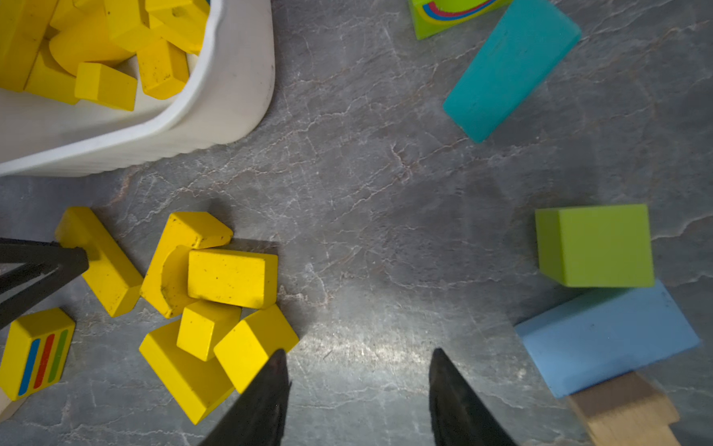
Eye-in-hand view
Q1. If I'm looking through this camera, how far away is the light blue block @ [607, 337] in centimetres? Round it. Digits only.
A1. 12

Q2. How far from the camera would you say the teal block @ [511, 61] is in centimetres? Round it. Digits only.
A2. 12

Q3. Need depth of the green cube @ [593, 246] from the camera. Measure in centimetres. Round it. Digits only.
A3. 11

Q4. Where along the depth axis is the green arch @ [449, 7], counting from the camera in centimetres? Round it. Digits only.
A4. 13

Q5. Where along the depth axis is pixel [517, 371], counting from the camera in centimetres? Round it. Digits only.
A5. 14

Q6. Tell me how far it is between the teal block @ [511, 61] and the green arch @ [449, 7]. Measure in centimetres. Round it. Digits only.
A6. 4

